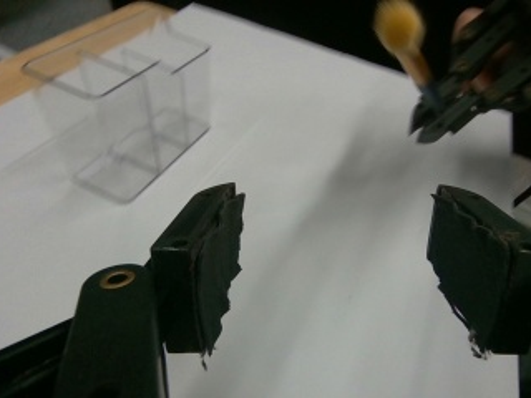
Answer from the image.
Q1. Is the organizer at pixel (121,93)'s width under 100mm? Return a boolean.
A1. false

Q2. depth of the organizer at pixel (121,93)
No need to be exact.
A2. 0.24m

